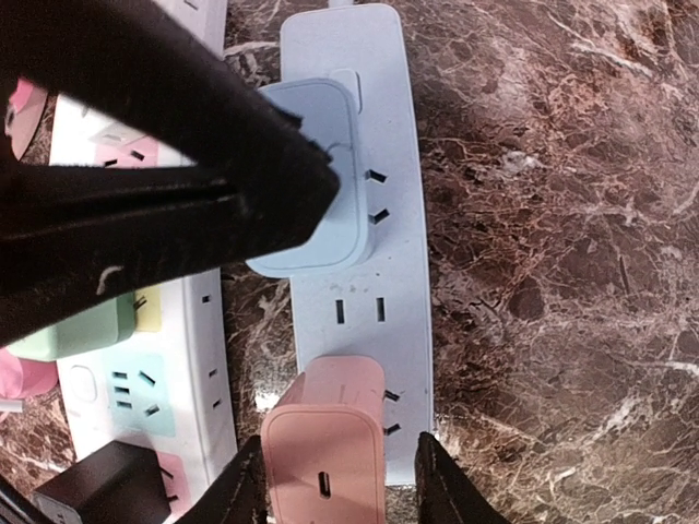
pink plug pixel: (324, 436)
